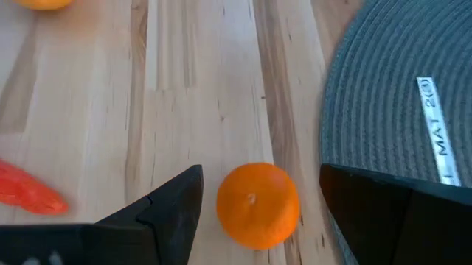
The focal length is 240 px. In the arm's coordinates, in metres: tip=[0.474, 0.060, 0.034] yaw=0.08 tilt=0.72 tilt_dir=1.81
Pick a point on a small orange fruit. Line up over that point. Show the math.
Small orange fruit: at (257, 205)
Going straight down, the gripper lands at: (265, 177)
Gap right in the image ≈ -0.004 m
Gap up in the image ≈ -0.014 m
Image right, in the arm's axes = (cos(yaw), sin(yaw)) = (cos(0.08), sin(0.08)) = (0.997, 0.080)
Image up, in the arm's axes = (-sin(yaw), cos(yaw)) = (-0.080, 0.997)
Move = gap right · image right + gap up · image up = -0.004 · (0.997, 0.080) + (-0.014) · (-0.080, 0.997) = (-0.003, -0.014) m
Target = tip + move = (0.474, 0.060) + (-0.003, -0.014) = (0.471, 0.046) m
Length of the move = √((-0.003)² + (-0.014)²) = 0.014 m
Lined up already (within 0.02 m)? 0.014 < 0.02, so yes
